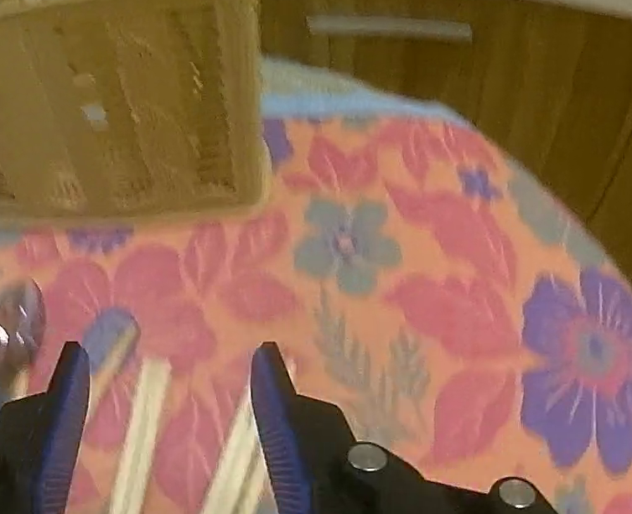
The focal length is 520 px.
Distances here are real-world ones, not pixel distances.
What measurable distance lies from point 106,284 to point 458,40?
36.5cm

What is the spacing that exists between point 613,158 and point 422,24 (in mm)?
301

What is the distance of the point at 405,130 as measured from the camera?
0.34 meters

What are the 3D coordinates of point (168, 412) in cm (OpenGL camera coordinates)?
(-6.4, -7.2, -22.0)

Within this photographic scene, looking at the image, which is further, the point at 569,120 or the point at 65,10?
the point at 569,120

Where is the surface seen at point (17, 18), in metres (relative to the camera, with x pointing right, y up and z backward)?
(-0.119, 0.101, -0.171)

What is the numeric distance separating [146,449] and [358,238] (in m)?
0.16

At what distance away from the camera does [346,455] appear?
8.3cm

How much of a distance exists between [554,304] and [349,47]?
287mm

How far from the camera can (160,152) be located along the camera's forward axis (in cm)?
24.8

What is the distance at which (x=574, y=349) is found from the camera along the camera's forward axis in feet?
0.82

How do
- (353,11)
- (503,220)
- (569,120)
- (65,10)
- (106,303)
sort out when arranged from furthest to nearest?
(569,120)
(353,11)
(503,220)
(106,303)
(65,10)

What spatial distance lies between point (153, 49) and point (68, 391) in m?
0.16

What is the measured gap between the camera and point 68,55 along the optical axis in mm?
192

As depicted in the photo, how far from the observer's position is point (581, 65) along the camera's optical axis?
0.44 meters

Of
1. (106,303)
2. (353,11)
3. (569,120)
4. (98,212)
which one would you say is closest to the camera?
(106,303)

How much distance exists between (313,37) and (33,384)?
0.36 metres

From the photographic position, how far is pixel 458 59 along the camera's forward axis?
0.44 metres

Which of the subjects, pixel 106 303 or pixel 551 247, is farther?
pixel 551 247

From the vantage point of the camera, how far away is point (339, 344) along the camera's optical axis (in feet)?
0.81

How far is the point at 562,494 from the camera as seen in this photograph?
20.4cm

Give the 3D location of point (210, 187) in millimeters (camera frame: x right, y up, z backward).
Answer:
(-57, 38, -273)
